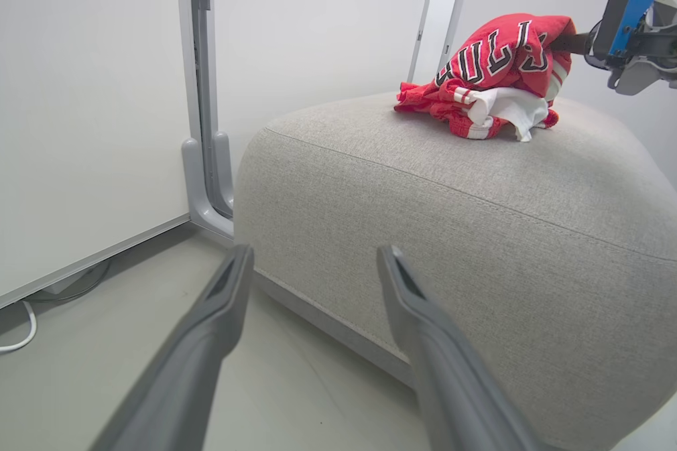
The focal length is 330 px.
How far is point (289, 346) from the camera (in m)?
0.547
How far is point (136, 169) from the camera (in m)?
0.594
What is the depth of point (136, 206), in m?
0.621
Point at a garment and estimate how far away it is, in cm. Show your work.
Position in the image: (495, 88)
Endpoints: (480, 138), (488, 22)
Size in the image = sqrt((488 - 480)^2 + (138 - 22)^2) = 116 px
Physical size ≈ 12.5 cm
Distance from the camera = focal length * physical size / size in the image = 330 * 12.5 / 116 = 35.6 cm
